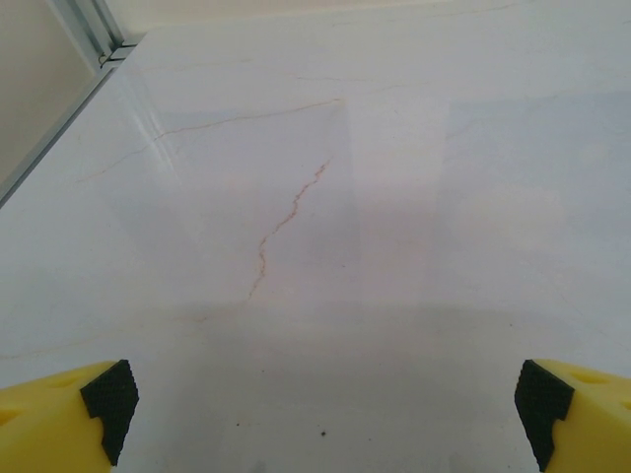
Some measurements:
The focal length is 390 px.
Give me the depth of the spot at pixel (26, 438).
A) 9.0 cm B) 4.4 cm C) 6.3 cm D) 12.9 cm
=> C)
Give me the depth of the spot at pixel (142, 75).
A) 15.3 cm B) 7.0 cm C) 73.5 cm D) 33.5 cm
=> D)
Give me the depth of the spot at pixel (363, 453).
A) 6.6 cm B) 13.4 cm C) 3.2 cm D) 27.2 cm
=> B)
